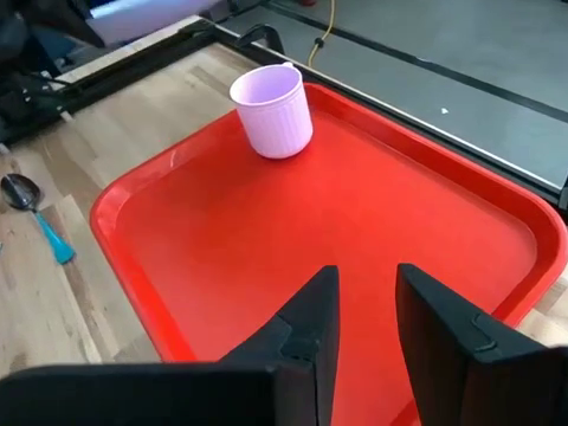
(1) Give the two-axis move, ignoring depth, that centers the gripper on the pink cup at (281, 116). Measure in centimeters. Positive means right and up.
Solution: (-6.9, +1.0)
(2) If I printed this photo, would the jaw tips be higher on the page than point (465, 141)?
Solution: no
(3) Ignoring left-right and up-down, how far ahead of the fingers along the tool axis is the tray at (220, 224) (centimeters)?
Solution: 31.1
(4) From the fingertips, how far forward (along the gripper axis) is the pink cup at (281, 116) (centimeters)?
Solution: 34.9
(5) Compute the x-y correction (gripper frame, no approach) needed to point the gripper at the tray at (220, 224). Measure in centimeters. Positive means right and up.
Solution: (-13.9, -10.7)
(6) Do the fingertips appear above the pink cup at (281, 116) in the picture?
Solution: no
